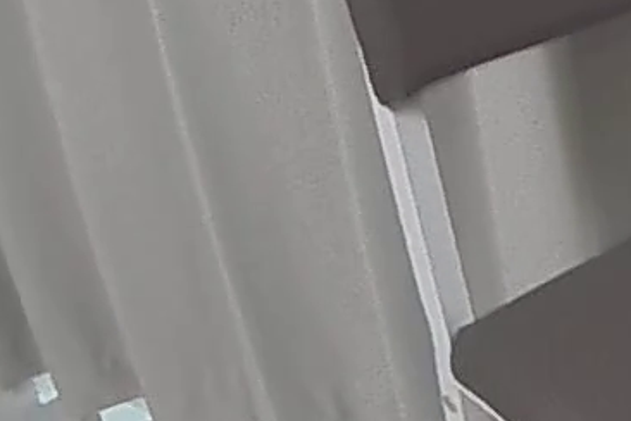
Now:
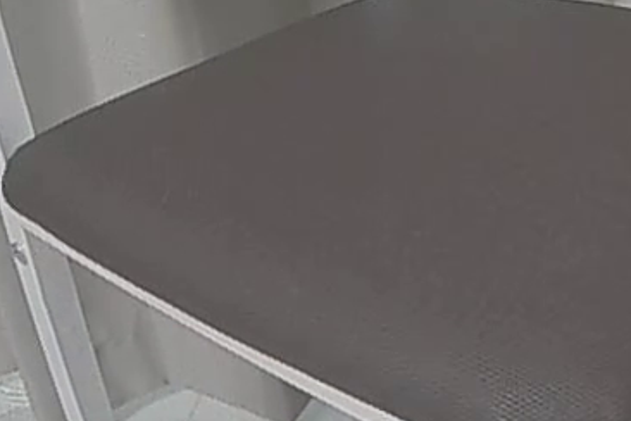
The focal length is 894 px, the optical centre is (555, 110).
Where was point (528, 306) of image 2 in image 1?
out of view
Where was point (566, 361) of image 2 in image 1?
out of view
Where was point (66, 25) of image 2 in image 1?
[470, 176]
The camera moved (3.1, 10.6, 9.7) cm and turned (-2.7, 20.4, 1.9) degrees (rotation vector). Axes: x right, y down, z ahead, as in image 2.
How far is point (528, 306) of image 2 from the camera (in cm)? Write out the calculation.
In image 1: out of view, so can't triangulate
Estimated depth ≈ 31.7 cm
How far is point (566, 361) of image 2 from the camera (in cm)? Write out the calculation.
In image 1: out of view, so can't triangulate
Estimated depth ≈ 29.2 cm
